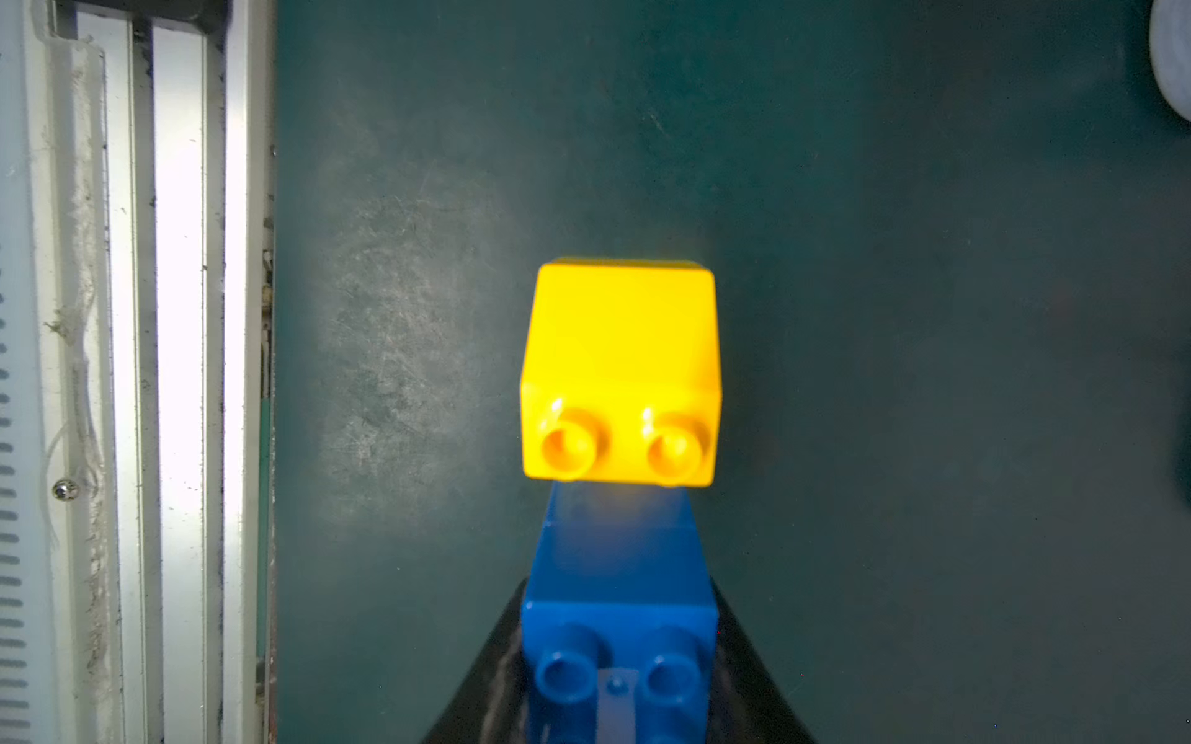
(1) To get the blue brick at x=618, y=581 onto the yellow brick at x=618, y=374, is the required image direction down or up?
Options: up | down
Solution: up
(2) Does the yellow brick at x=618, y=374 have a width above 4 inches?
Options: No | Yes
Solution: No
